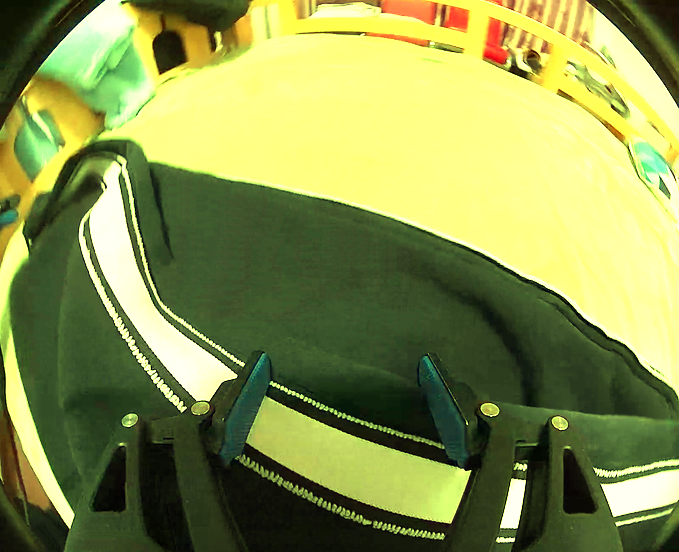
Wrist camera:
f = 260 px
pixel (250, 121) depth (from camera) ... 25.1 centimetres.
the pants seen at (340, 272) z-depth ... 13.4 centimetres.
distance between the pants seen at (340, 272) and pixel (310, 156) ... 12.8 centimetres.
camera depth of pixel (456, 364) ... 11.4 centimetres.
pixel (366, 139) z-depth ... 21.7 centimetres.
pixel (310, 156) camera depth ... 20.3 centimetres.
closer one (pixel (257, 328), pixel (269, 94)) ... Pixel (257, 328).
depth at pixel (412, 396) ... 10.4 centimetres.
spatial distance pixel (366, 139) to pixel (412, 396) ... 21.9 centimetres.
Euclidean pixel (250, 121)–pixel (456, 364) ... 32.0 centimetres.
